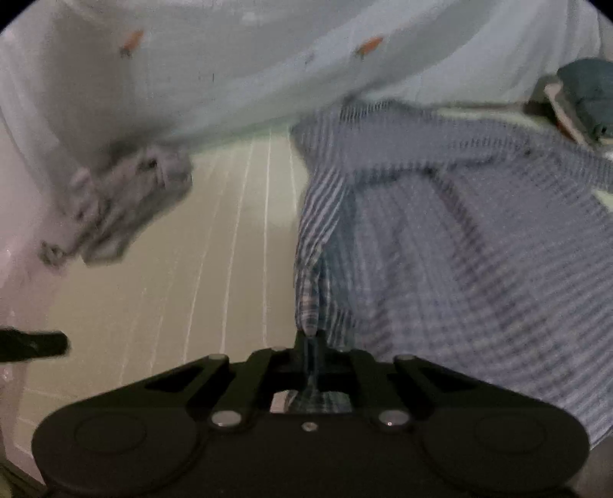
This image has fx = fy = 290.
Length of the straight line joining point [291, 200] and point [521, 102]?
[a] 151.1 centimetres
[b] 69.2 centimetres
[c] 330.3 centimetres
[b] 69.2 centimetres

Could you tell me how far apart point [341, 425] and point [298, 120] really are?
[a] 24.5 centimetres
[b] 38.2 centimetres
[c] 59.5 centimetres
[c] 59.5 centimetres

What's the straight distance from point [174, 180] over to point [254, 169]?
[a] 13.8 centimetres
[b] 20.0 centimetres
[a] 13.8 centimetres

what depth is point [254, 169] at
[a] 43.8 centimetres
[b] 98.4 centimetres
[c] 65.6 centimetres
[a] 43.8 centimetres

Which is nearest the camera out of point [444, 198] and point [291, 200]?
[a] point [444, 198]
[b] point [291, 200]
[a] point [444, 198]

